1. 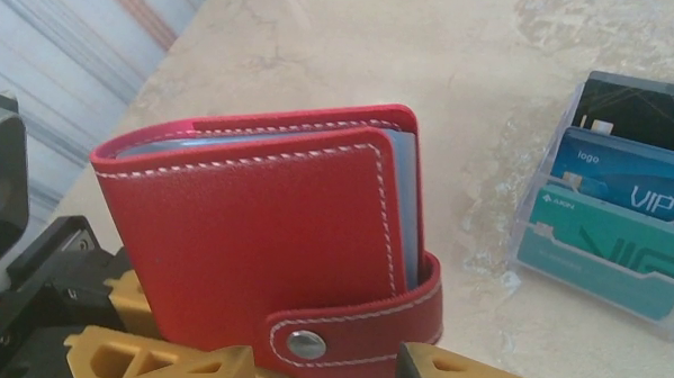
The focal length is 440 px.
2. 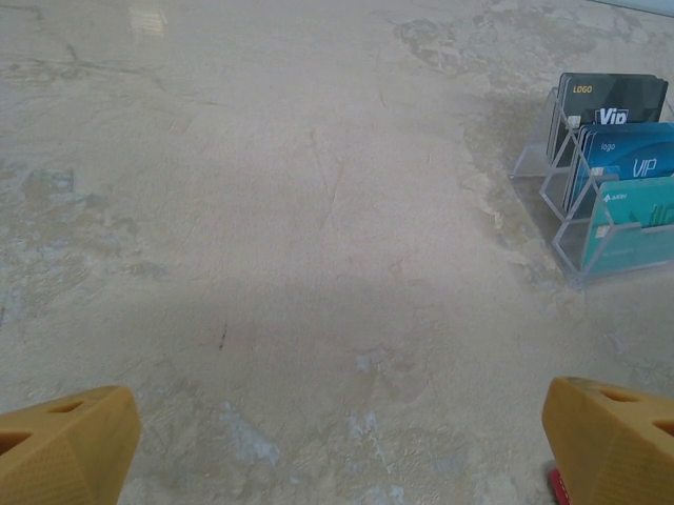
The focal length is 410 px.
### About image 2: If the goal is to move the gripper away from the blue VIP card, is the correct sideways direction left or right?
Left.

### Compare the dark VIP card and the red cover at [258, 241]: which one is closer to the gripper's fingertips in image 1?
The red cover.

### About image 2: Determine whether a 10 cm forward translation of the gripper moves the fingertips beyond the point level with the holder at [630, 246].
Nope.

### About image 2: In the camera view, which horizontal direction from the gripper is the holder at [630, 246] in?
Right.

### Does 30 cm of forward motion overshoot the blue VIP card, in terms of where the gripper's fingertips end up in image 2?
Yep.

